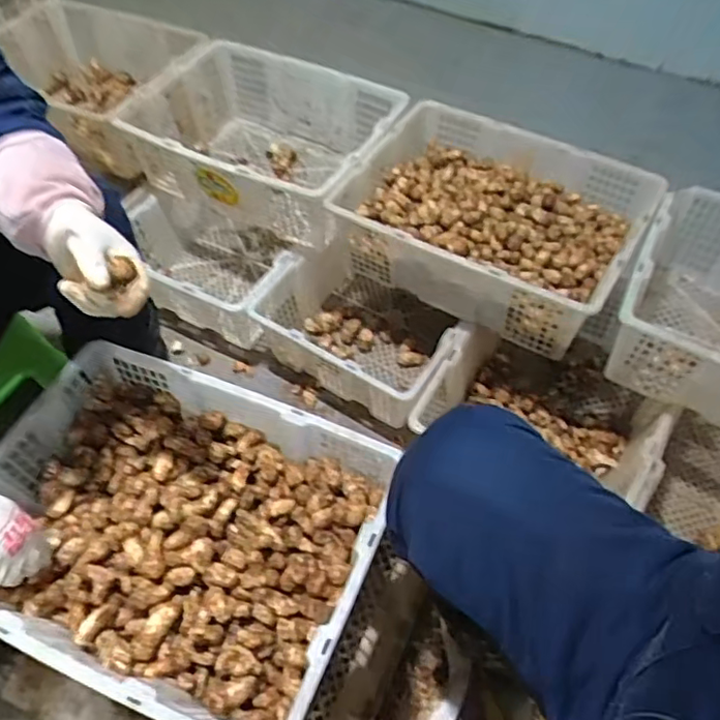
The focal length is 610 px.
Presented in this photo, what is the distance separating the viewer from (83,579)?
731mm

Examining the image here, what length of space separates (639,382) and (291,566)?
25.19 inches

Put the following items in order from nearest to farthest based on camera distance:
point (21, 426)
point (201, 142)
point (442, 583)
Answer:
point (442, 583) → point (21, 426) → point (201, 142)

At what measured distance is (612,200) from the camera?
45.14 inches

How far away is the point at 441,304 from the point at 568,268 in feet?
0.75

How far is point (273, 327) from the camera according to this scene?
110.4 cm

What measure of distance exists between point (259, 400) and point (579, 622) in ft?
1.49

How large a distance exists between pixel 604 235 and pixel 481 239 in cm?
23.7

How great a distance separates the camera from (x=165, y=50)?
4.912 ft

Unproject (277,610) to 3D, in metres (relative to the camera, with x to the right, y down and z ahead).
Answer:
(-0.098, 0.299, 0.729)

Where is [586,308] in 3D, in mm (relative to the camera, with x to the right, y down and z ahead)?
(335, -76, 905)

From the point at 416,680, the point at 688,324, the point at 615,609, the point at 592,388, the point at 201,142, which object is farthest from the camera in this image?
the point at 201,142

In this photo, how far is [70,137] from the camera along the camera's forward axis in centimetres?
132.2

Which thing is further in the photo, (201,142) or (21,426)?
(201,142)

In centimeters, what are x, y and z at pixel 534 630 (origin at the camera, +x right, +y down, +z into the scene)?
(15.5, 24.0, 54.3)

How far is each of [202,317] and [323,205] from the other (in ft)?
1.33

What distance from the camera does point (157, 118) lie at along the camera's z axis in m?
1.37

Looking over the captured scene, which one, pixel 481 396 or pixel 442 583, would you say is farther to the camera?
pixel 481 396

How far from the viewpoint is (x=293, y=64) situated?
1372 millimetres

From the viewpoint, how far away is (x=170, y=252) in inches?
55.61

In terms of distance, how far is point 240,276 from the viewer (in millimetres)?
1444

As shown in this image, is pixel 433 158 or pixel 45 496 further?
pixel 433 158

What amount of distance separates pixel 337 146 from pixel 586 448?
861mm
